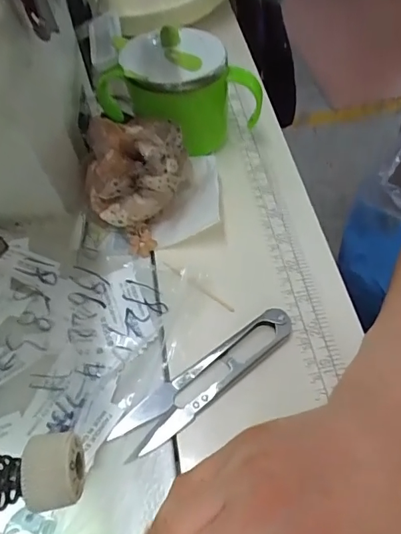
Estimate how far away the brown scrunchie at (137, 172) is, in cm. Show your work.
Endpoints: (135, 120), (135, 226)
Real size: about 7.5 cm
Size in the image = 226 - 120 = 106 px
Focal length: about 480 px
Depth = focal length * real size / size in the image = 480 * 7.5 / 106 = 34.0 cm
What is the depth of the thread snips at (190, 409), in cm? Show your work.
Endpoints: (113, 439), (272, 308)
Real size: about 11.8 cm
Size in the image = sqrt((272 - 113)^2 + (439 - 308)^2) = 206 px
Depth = focal length * real size / size in the image = 480 * 11.8 / 206 = 27.5 cm
